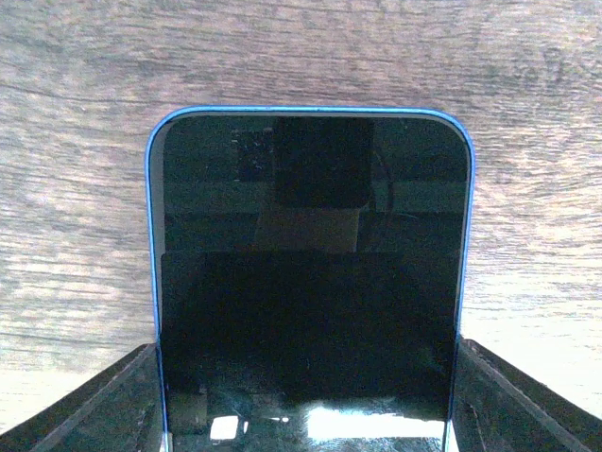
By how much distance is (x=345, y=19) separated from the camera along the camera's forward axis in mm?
80

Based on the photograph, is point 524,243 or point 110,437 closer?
point 110,437

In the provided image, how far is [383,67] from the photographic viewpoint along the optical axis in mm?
82

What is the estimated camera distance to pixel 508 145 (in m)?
0.085

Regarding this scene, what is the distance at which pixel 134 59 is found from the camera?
8.2 centimetres

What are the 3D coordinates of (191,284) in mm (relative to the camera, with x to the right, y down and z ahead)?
(-26, 14, 87)

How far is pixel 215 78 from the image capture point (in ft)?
0.272

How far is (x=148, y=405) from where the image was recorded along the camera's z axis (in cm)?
8.4

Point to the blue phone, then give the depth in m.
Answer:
(311, 284), 0.087 m

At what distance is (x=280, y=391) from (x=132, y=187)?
0.061 metres

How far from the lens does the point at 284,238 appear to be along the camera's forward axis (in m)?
0.085

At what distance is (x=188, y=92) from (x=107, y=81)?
0.019 m

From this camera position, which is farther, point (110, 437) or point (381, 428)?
point (381, 428)

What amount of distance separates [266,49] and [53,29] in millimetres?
47

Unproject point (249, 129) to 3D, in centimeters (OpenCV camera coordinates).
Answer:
(-1.1, -2.1, 8.2)

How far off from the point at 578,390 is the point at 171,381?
10.7 cm

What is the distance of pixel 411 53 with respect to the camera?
0.267ft

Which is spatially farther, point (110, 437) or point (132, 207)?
point (132, 207)
